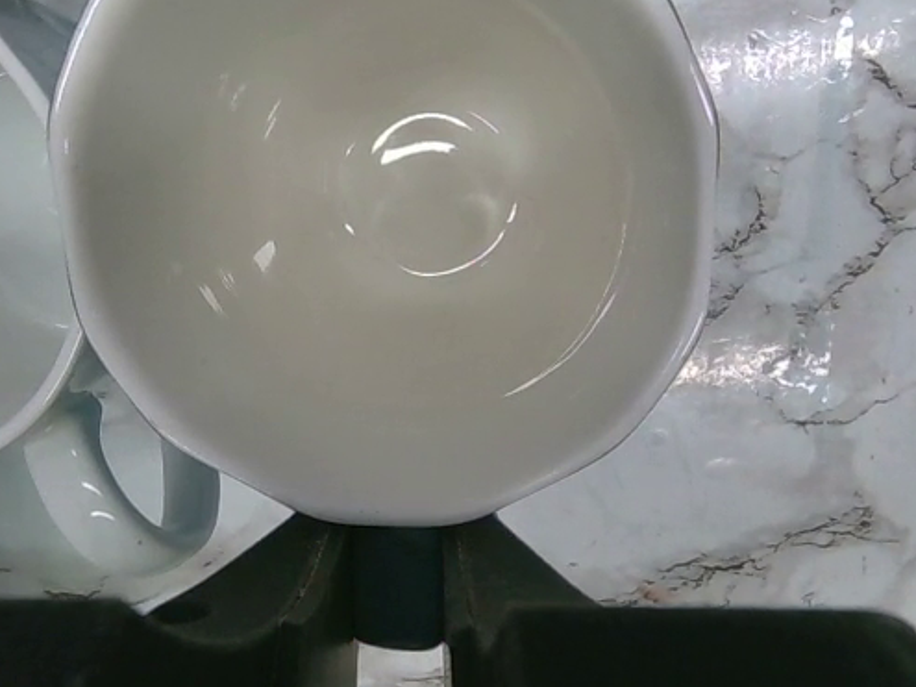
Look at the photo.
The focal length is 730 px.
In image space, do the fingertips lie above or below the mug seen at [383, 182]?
below

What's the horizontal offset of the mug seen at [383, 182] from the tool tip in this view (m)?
0.002 m to the left

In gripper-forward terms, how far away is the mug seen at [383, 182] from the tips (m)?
0.018 m

